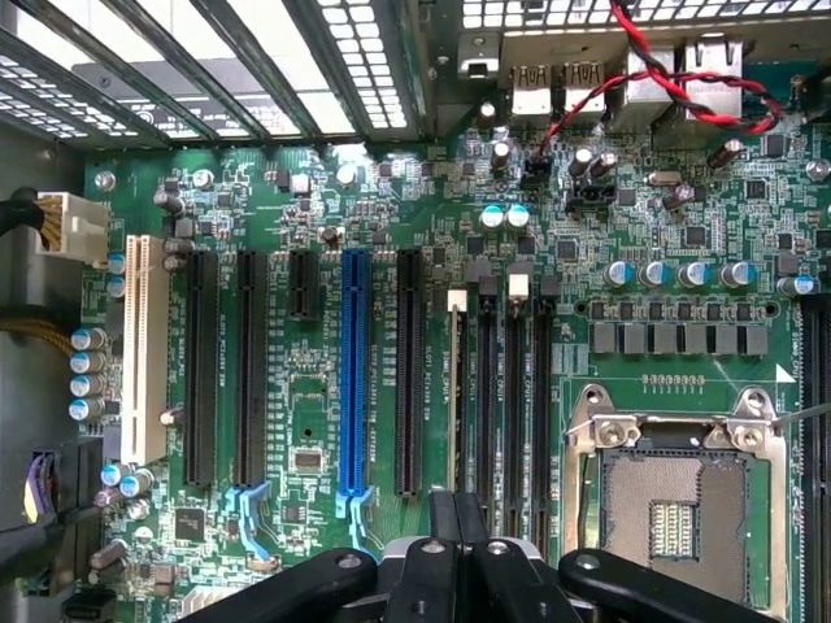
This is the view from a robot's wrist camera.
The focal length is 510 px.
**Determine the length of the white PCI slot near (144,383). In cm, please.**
about 8.4 cm

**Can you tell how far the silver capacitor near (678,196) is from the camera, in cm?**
about 17.6 cm

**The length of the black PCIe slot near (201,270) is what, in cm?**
about 8.8 cm

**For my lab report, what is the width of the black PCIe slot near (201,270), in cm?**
about 1.1 cm

